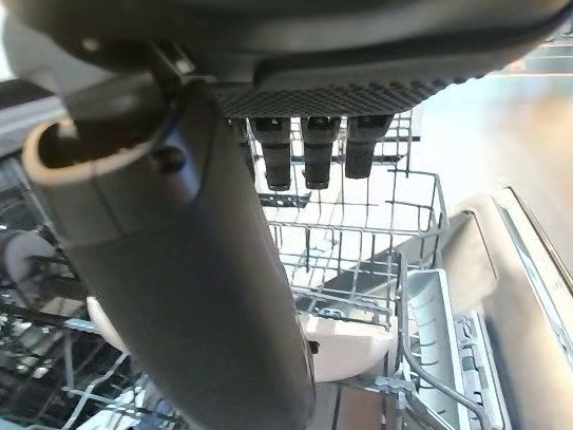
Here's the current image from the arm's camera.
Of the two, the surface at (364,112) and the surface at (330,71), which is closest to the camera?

the surface at (330,71)

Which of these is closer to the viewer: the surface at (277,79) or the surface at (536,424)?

The closer one is the surface at (277,79).

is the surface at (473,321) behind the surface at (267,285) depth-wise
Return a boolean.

true

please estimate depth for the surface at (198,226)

I'd estimate 5.6 centimeters.

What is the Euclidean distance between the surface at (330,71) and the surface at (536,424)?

Somewhere around 31.1 centimeters.

